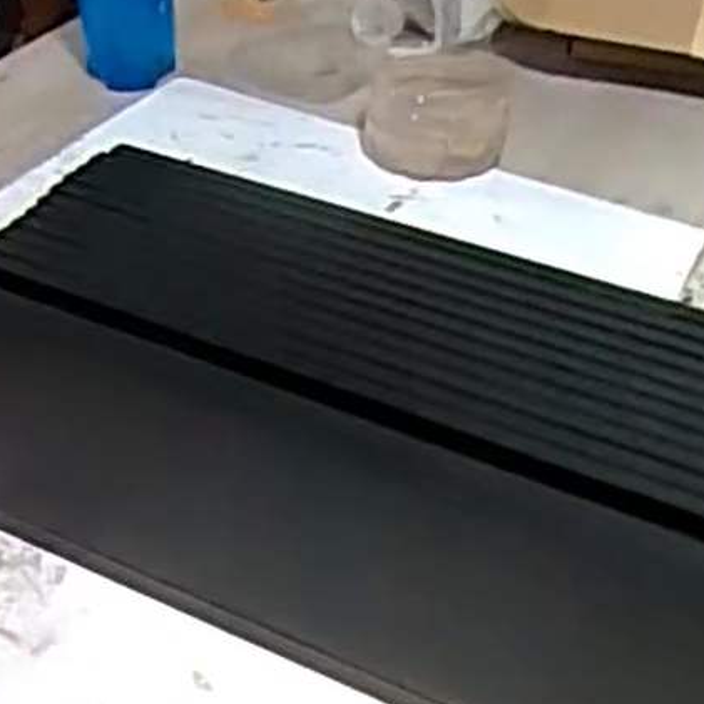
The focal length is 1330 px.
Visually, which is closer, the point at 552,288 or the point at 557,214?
the point at 552,288

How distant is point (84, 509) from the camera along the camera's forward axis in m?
0.688

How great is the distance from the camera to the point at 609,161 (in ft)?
3.794

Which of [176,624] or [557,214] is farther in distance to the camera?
[557,214]

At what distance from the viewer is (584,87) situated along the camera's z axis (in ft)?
3.901

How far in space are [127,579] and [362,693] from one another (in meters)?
0.134

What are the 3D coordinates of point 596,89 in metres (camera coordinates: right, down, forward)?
(0.214, -0.232, 1.195)

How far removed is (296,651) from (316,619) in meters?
0.045

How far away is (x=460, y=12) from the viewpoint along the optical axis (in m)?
1.178

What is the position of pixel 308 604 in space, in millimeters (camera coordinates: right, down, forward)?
(-22, 127, 670)

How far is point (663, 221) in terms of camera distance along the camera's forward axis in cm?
96.5

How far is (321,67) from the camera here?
1237mm

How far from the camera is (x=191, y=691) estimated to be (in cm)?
60.2

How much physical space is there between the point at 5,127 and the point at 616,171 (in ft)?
1.772

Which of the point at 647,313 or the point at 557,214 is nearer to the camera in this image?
the point at 647,313

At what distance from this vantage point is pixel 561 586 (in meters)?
0.595

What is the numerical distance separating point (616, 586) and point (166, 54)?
2.616 feet

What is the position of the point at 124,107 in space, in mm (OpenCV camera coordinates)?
(-196, -210, 1132)

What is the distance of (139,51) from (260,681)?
780 millimetres

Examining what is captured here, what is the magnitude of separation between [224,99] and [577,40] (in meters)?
0.310

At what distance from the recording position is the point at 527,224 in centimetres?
99.2
